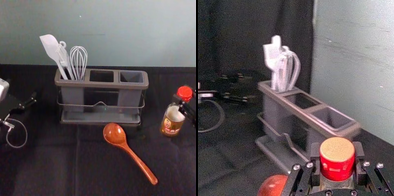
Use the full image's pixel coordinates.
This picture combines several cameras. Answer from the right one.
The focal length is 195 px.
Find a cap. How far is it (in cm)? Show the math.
Location: (337, 156)
Edges: (320, 159), (355, 159)
Size in pixels = 355 - 320 = 35 px
Real size ≈ 2.4 cm
Depth = focal length · real size / size in pixels = 195 · 2.4 / 35 = 13.4 cm
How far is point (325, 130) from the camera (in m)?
0.288
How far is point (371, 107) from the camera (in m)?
0.922
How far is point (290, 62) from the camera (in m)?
0.405
